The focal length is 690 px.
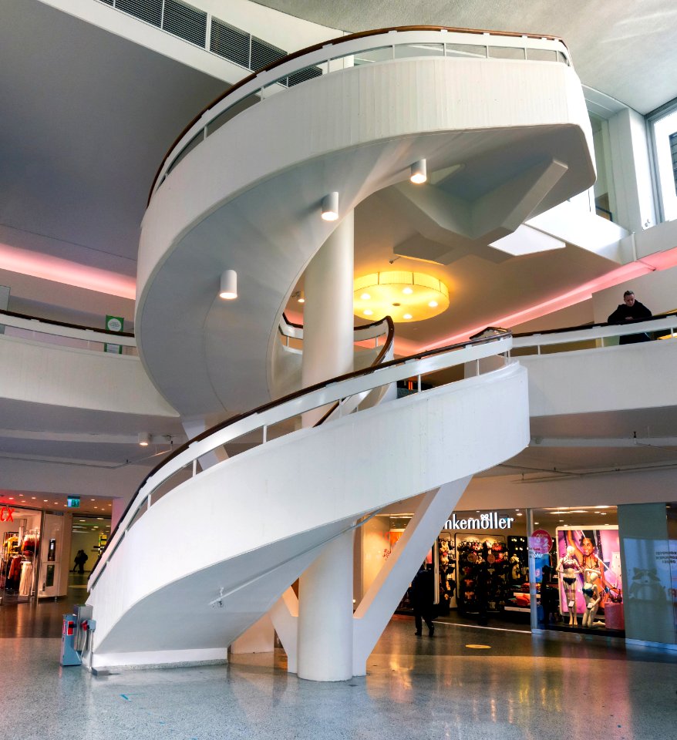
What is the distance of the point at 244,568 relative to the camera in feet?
26.1

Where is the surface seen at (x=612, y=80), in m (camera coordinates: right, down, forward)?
(6.01, -6.35, 15.18)

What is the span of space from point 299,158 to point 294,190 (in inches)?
16.9

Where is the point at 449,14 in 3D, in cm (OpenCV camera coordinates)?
(202, -644, 1252)

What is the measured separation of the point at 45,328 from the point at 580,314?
39.3 ft

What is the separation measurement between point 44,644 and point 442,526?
7089 mm

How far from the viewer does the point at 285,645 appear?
9375 mm

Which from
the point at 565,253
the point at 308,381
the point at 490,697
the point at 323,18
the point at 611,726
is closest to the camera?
the point at 611,726

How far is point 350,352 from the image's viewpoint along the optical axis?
9383mm

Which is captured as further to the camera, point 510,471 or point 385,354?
point 510,471

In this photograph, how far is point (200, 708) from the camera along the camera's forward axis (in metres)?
7.11

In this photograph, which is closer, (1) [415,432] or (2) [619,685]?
(1) [415,432]

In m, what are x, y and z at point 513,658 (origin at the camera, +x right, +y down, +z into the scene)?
(2.85, 4.70, 11.26)

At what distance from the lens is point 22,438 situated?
14.0 m

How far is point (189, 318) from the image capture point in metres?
9.31

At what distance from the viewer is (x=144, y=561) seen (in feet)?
27.6

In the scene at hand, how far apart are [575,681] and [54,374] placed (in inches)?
376

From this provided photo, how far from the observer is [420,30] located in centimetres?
787

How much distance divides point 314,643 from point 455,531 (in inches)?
395

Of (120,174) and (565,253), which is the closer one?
(120,174)

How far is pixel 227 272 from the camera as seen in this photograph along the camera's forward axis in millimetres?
8172

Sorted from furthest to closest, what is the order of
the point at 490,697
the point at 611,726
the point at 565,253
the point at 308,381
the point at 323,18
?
the point at 565,253
the point at 323,18
the point at 308,381
the point at 490,697
the point at 611,726

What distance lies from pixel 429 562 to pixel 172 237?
13.4m
